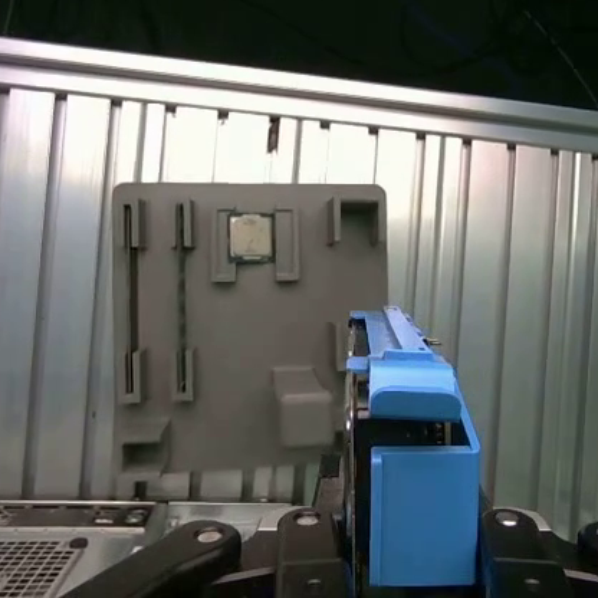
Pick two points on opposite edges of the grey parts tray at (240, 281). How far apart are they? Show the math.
Actual size ≈ 21.5 cm
Edge pixels: (249, 186), (252, 466)
Apparent size = √((252 − 249)² + (466 − 186)²) = 280 px
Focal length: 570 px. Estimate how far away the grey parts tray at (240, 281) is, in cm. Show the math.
Distance = focal length × actual size / apparent size = 570 × 21.5 / 280 = 43.8 cm
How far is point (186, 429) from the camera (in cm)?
42.5
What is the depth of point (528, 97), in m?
1.39
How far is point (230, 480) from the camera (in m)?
0.44
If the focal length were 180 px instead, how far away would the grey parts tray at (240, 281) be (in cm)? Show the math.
Distance = focal length × actual size / apparent size = 180 × 21.5 / 280 = 13.8 cm
